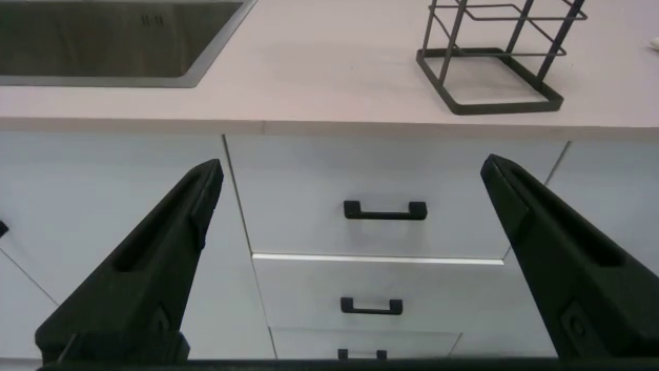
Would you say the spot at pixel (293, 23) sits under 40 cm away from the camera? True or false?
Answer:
False
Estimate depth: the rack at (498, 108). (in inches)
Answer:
13.7 in from the camera.
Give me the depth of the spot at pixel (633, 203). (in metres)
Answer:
Approximately 0.404 m.
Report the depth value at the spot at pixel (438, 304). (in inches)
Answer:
22.4 in.
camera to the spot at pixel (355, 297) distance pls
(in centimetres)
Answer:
Maybe 56.2 cm.
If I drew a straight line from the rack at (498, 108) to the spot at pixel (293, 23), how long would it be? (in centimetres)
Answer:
My estimate is 37.1 cm.
